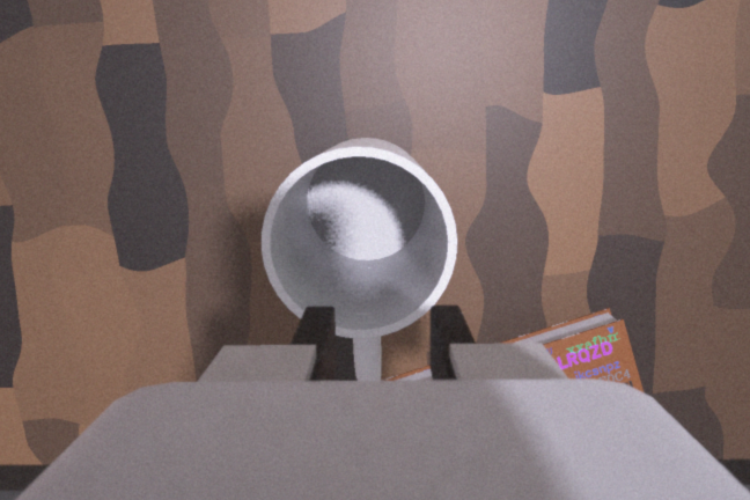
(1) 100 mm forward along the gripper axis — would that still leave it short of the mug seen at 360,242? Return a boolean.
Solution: True
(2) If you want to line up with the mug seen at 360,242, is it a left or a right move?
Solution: For the mug seen at 360,242, it's left.
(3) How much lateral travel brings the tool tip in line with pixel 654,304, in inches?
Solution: Around 5.8 in to the right.
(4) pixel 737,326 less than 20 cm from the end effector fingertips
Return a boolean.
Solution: False
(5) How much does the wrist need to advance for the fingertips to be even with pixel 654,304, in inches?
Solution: Pixel 654,304: 5.9 in.
